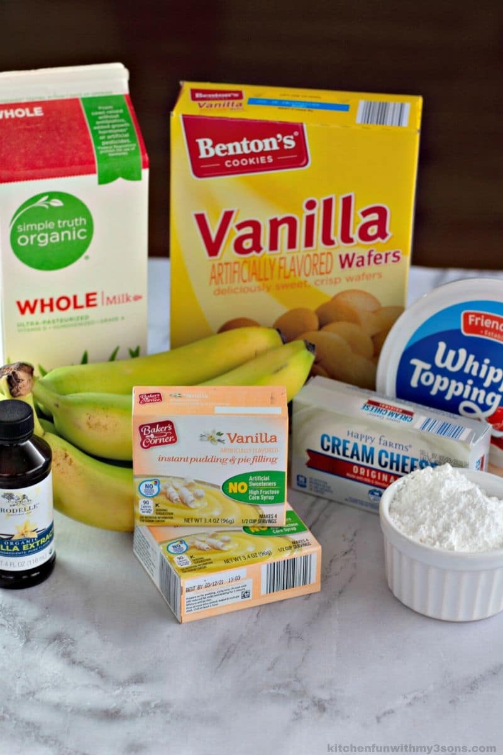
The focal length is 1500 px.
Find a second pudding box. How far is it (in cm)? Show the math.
Position in the image: (210, 455)
Opposite edges: (132, 450), (285, 458)
Size in pixels = √((285 - 132)² + (458 - 450)²) = 153 px
Real size ≈ 8.5 cm
Depth = focal length · real size / size in pixels = 1500 · 8.5 / 153 = 83.3 cm
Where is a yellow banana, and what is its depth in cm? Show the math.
Position in the image: (114, 411)
Opposite edges: (56, 429), (311, 361)
Size in pixels = √((311 - 56)² + (429 - 361)²) = 264 px
Real size ≈ 15.6 cm
Depth = focal length · real size / size in pixels = 1500 · 15.6 / 264 = 88.6 cm
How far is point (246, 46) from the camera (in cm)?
114.8
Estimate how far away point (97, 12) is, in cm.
114.6
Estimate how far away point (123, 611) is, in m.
0.819
